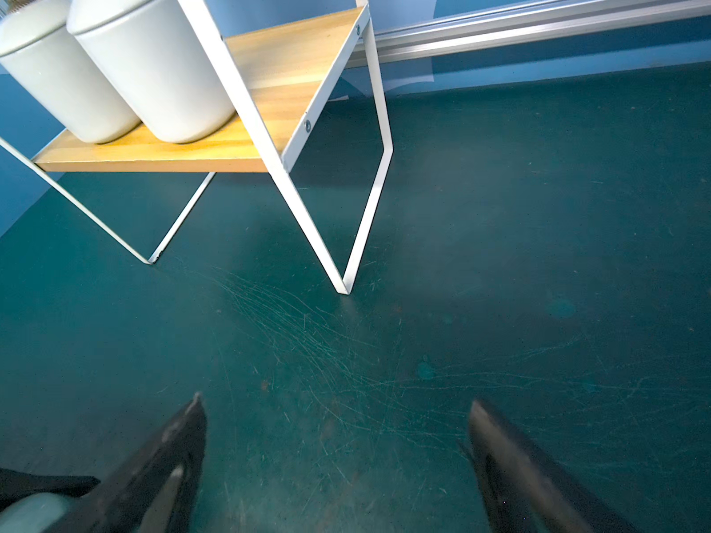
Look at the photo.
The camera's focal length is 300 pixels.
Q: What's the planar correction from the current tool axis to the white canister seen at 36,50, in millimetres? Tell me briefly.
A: Go 216 mm to the left and 113 mm up.
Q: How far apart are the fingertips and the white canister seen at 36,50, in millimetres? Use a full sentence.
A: Distance from the claw tips to the white canister seen at 36,50 is estimated at 309 mm.
